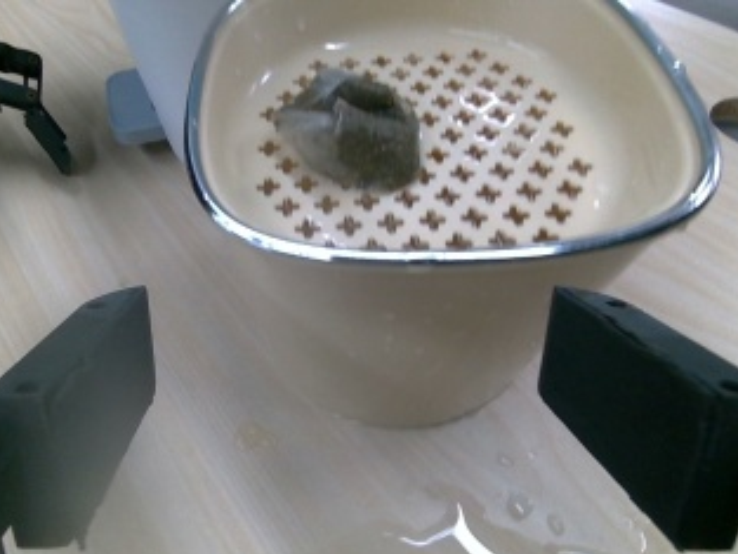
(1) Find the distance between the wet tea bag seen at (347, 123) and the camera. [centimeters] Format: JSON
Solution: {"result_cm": 15.5}
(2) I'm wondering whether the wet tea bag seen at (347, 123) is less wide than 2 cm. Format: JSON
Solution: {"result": false}
